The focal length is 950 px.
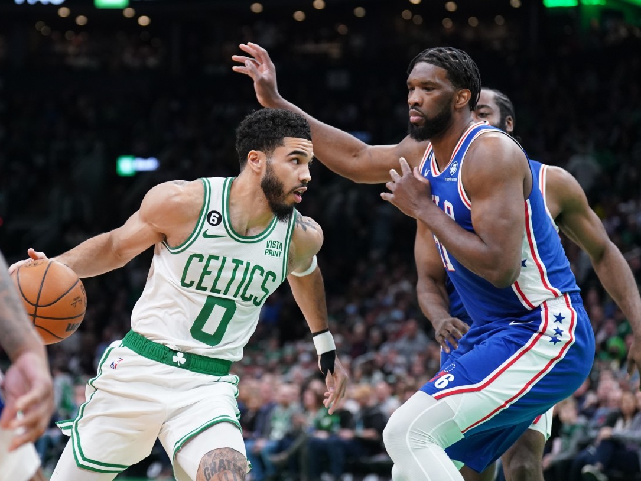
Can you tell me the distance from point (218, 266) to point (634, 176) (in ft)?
48.7

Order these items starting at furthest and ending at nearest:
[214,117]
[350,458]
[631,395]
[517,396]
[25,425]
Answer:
1. [214,117]
2. [350,458]
3. [631,395]
4. [517,396]
5. [25,425]

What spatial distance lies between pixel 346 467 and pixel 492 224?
28.3 feet

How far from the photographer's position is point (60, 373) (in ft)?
60.5

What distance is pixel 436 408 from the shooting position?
443 centimetres

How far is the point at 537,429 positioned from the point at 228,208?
2175mm

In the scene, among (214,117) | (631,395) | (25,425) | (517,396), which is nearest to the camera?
(25,425)

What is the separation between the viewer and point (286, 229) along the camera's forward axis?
17.3 feet

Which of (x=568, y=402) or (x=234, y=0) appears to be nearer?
(x=568, y=402)

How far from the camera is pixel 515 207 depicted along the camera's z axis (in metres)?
4.36

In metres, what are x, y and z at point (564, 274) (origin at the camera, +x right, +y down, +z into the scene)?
(1.23, 0.17, 4.79)

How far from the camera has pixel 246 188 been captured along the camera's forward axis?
5.22 metres

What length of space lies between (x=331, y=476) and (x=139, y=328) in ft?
26.2

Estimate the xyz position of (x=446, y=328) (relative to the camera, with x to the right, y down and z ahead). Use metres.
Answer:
(0.70, 0.49, 5.29)

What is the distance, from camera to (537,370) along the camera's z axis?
454 cm

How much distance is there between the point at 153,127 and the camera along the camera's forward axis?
26.8 m

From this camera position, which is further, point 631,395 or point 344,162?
point 631,395

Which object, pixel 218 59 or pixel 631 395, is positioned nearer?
pixel 631 395

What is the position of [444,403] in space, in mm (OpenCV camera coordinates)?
(579, 760, 4439)

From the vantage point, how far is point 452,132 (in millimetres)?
4747

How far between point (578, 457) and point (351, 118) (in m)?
15.7

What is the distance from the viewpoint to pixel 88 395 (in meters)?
5.06

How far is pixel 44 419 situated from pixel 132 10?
28.2 m
